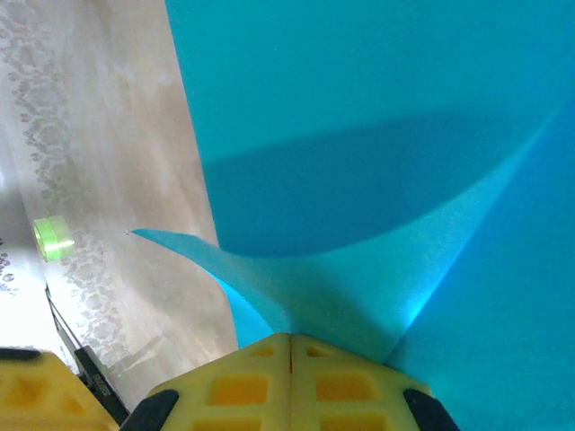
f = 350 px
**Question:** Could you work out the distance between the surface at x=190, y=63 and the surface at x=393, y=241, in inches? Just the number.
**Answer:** 2.9

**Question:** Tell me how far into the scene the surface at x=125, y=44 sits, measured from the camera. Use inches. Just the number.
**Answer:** 4.9

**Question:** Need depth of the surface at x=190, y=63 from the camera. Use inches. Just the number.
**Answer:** 3.8

